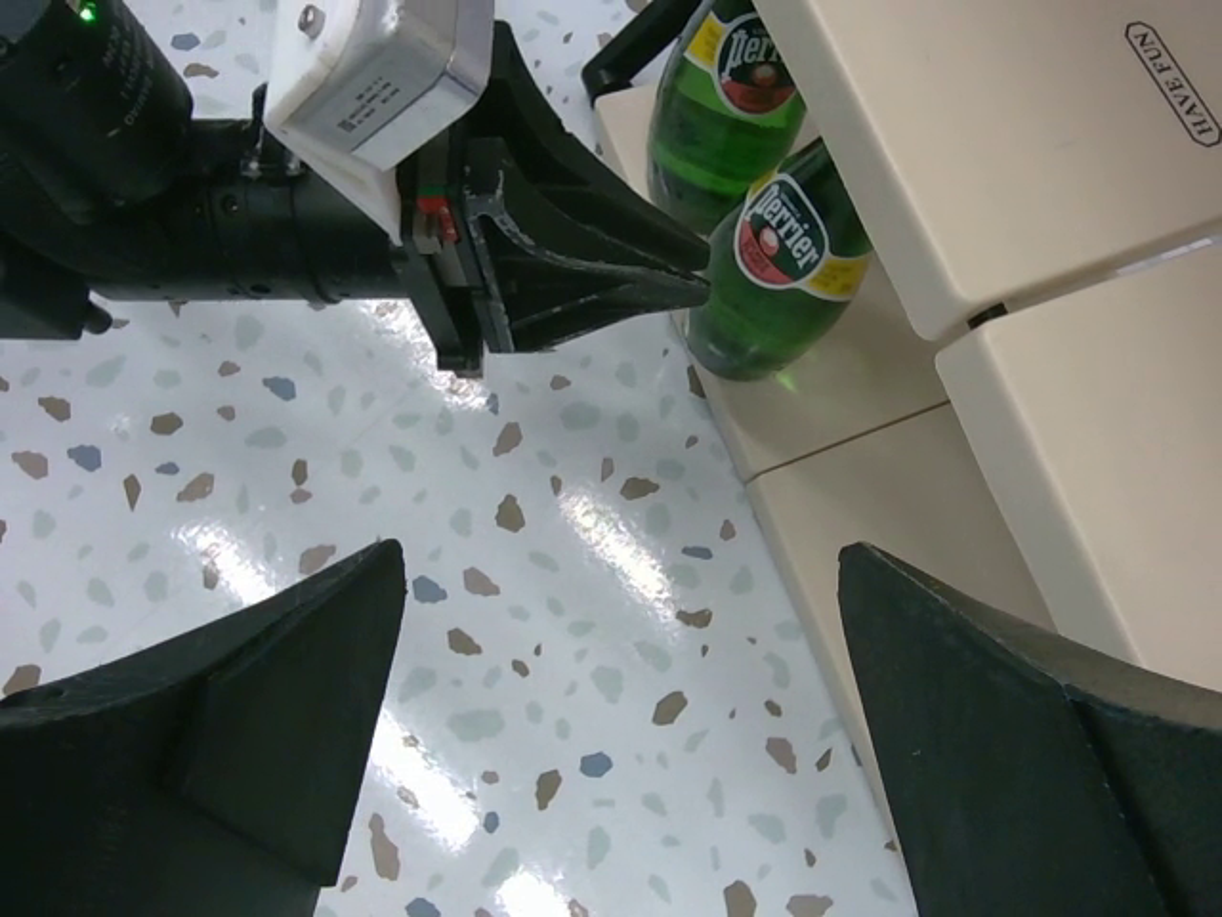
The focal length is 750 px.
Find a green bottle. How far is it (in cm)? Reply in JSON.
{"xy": [791, 253], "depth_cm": 27.5}
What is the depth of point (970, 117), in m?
0.192
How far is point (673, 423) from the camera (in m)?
0.412
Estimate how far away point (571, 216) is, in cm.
25.2
